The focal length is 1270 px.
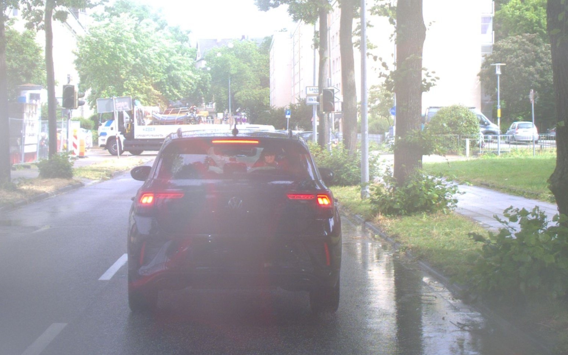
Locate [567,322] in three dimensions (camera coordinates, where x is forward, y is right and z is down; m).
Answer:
(9.31, 2.07, 1.05)

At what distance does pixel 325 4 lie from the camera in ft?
147

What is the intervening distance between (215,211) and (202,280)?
533mm

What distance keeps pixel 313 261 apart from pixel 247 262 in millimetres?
549

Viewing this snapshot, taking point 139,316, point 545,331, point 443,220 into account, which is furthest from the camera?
point 443,220

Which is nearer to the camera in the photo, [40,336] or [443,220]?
[40,336]

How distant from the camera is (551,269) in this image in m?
9.73

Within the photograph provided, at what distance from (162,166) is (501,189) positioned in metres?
22.3

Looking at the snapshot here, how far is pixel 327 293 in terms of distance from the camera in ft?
32.5

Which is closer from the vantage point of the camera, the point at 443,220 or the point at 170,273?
the point at 170,273

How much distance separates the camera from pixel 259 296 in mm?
9789

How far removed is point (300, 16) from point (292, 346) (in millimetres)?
36048

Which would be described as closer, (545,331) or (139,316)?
(545,331)

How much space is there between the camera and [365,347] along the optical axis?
978 centimetres

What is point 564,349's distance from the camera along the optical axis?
28.2 ft

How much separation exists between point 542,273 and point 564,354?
1.35 meters

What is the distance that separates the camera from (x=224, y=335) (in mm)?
9751

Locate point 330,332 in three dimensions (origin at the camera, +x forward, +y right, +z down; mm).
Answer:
(9838, 362, 1193)

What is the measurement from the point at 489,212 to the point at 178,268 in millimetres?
13876

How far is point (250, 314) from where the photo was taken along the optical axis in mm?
9816

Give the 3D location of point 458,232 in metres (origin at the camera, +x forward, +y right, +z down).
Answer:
(18.35, 2.51, 0.79)

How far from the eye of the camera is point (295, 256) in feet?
32.3

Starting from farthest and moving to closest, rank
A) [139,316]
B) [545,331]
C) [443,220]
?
[443,220], [139,316], [545,331]
